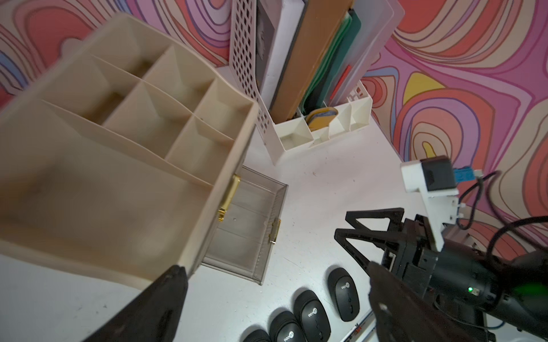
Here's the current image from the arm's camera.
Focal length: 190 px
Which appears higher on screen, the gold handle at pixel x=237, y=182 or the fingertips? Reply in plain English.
In the picture, the gold handle at pixel x=237, y=182 appears higher than the fingertips.

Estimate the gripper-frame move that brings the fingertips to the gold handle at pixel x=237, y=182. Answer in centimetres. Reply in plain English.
In the end effector's own frame, reaching the gold handle at pixel x=237, y=182 takes a move of 4 centimetres to the left, 3 centimetres down and 13 centimetres forward.

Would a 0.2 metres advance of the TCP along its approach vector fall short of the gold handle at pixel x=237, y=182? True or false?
false

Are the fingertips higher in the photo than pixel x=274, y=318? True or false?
True.

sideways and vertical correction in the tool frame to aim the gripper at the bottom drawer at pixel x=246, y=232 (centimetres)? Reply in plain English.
The alignment correction needed for the bottom drawer at pixel x=246, y=232 in the gripper frame is 6 centimetres to the left and 22 centimetres down.

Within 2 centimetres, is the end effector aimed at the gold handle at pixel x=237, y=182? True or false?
false

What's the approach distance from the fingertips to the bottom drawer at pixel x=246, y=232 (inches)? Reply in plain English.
Along where the gripper points, the separation between its tips and the bottom drawer at pixel x=246, y=232 is 10 inches.

